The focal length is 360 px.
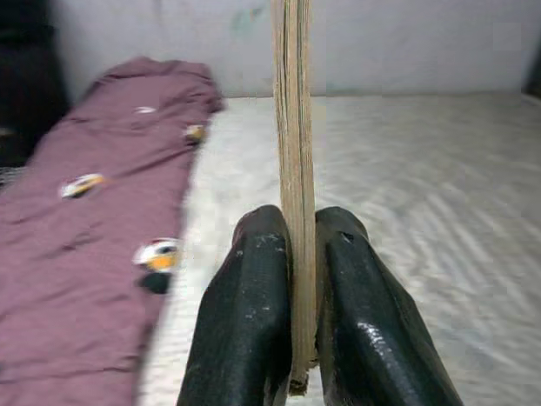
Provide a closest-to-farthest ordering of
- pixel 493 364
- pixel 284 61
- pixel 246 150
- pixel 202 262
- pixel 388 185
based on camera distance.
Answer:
pixel 284 61
pixel 493 364
pixel 202 262
pixel 388 185
pixel 246 150

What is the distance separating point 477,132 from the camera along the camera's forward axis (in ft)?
3.46

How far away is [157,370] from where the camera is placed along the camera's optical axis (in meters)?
0.44

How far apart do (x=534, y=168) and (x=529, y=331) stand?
559mm

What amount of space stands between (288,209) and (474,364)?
1.589 feet

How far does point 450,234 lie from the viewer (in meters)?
0.65

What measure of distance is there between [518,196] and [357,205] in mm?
364

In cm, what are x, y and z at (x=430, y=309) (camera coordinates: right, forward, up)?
(23.3, 51.1, -15.6)

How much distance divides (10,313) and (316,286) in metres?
0.58

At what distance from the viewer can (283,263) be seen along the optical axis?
6.8cm

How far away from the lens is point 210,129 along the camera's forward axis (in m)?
1.09

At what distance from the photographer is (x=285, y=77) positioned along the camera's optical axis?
0.276 ft

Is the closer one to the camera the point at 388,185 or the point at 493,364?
the point at 493,364

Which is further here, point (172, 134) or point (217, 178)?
point (172, 134)

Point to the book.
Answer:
(293, 150)

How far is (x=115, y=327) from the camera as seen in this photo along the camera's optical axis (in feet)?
1.53

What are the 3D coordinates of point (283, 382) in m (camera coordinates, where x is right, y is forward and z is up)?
(0.002, 0.065, -0.034)

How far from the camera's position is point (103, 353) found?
0.43m
